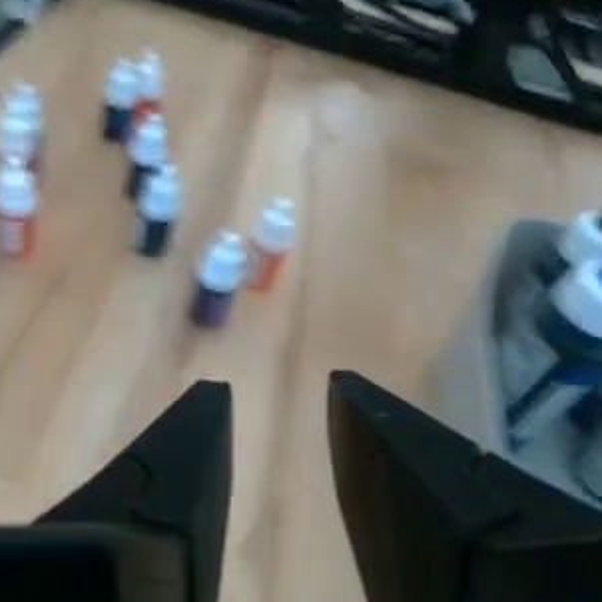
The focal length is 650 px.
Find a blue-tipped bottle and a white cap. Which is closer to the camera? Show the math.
Blue-tipped bottle: at (563, 341), depth ≈ 22.4 cm
White cap: at (222, 268), depth ≈ 28.0 cm
Depths: 22.4 < 28.0
Answer: blue-tipped bottle
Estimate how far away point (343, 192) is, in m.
0.411
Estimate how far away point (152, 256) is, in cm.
32.8
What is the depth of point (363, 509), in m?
0.085
